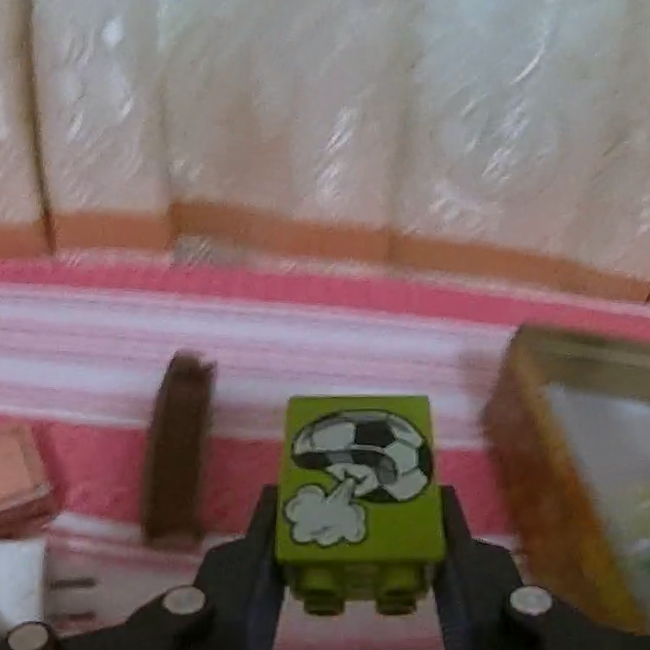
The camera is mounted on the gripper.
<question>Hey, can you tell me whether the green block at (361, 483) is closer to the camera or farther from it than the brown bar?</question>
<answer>closer</answer>
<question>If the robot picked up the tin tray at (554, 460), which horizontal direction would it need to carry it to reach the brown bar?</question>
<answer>left</answer>
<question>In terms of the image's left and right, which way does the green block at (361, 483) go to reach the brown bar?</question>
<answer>left</answer>
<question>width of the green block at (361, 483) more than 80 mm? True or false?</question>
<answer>false</answer>
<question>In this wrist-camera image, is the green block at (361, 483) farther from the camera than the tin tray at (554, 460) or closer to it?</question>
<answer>closer</answer>
